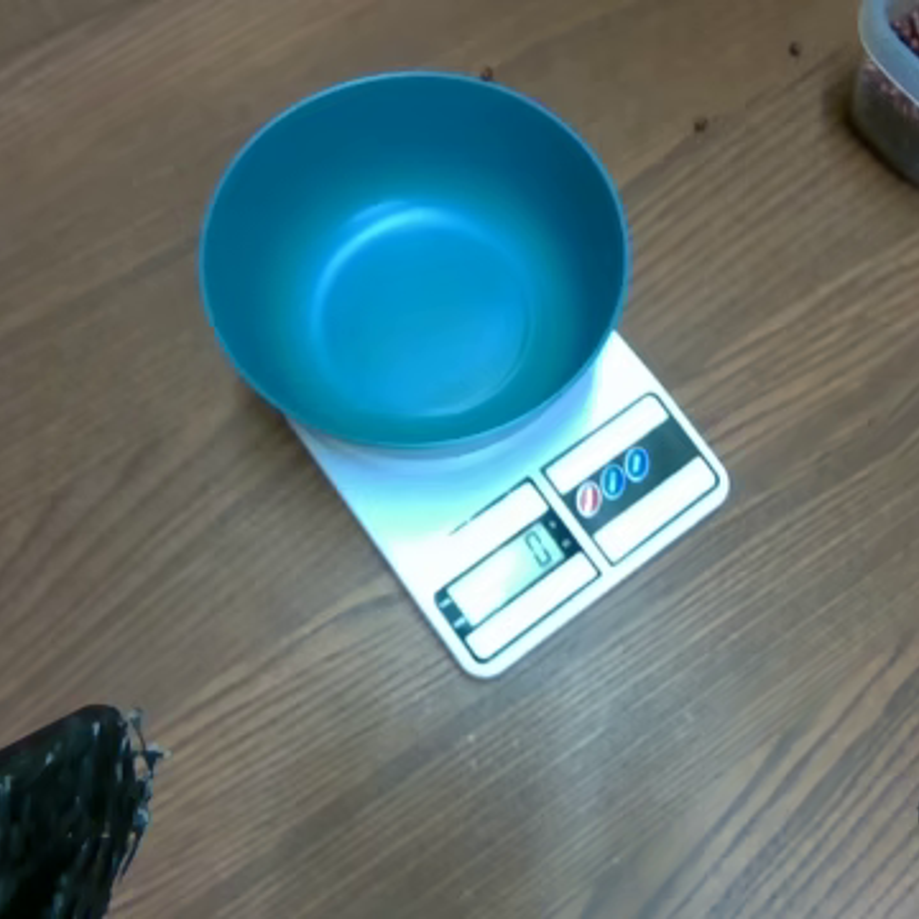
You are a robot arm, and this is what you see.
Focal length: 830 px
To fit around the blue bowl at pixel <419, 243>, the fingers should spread 17 centimeters.
